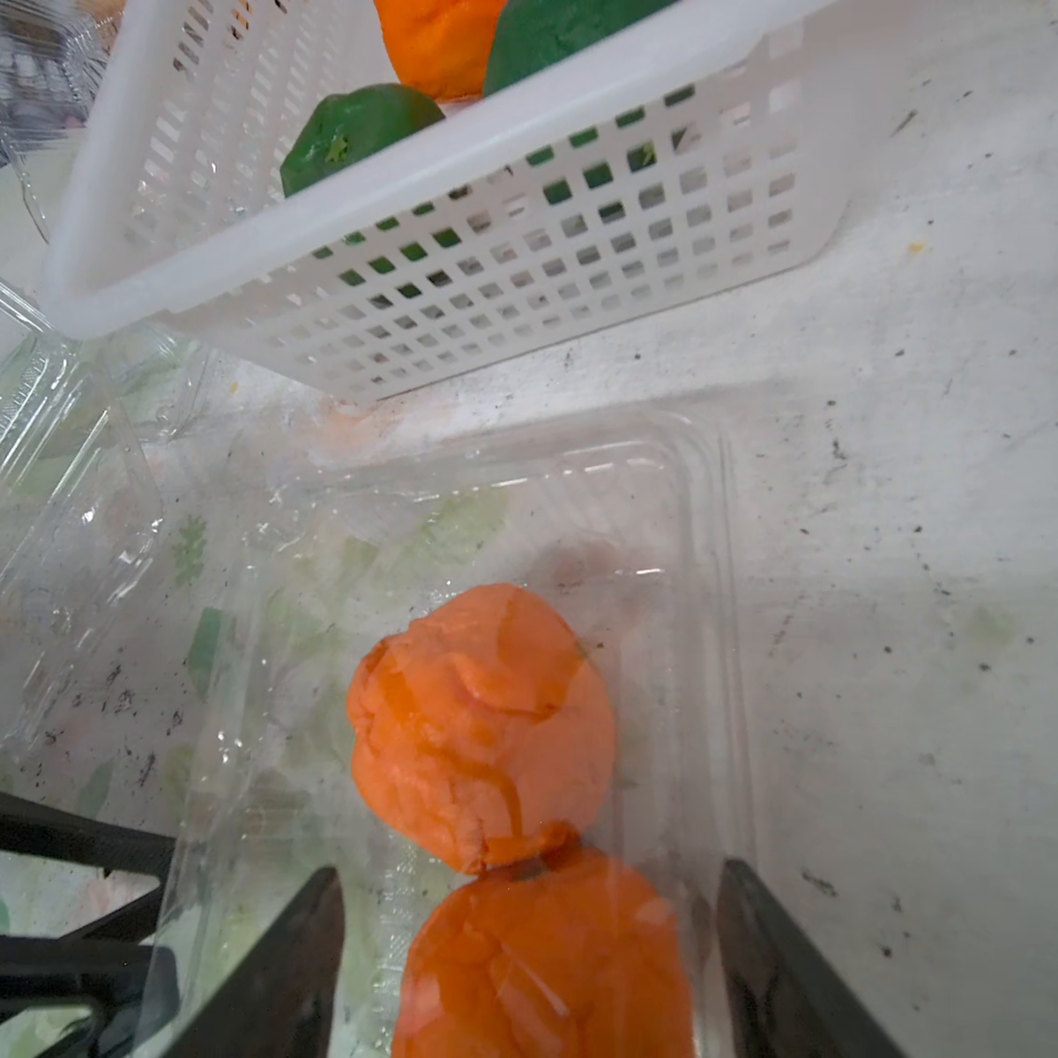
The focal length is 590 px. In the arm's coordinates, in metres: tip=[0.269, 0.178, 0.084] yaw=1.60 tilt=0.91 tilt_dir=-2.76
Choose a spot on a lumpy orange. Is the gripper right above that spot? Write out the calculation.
Lumpy orange: at (543, 967)
Where the gripper would land: (598, 868)
Gap right in the picture ≈ -0.006 m
Gap up in the picture ≈ -0.015 m
Picture right, in the arm's axes = (cos(yaw), sin(yaw)) = (cos(1.60), sin(1.60)) = (-0.029, 1.000)
Picture up, in the arm's axes = (-sin(yaw), cos(yaw)) = (-1.000, -0.029)
Move = gap right · picture right + gap up · picture up = -0.006 · (-0.029, 1.000) + (-0.015) · (-1.000, -0.029) = (0.015, -0.006) m
New position = tip + move = (0.269, 0.178) + (0.015, -0.006) = (0.284, 0.172) m
Distance to move = √(0.015² + (-0.006)²) = 0.016 m
Lined up (within 0.02 m)? 0.016 < 0.02, so yes
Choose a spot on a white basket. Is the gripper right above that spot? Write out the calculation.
White basket: at (649, 178)
Where the gripper would land: (598, 868)
Gap right in the picture ≈ 0.027 m
Gap up in the picture ≈ 0.145 m
Picture right, in the arm's axes = (cos(yaw), sin(yaw)) = (cos(1.60), sin(1.60)) = (-0.029, 1.000)
Picture up, in the arm's axes = (-sin(yaw), cos(yaw)) = (-1.000, -0.029)
Move = gap right · picture right + gap up · picture up = 0.027 · (-0.029, 1.000) + 0.145 · (-1.000, -0.029) = (-0.146, 0.023) m
New position = tip + move = (0.269, 0.178) + (-0.146, 0.023) = (0.123, 0.201) m
Distance to move = √((-0.146)² + 0.023²) = 0.148 m
Lined up (within 0.02 m)? 0.148 ≥ 0.02, so no
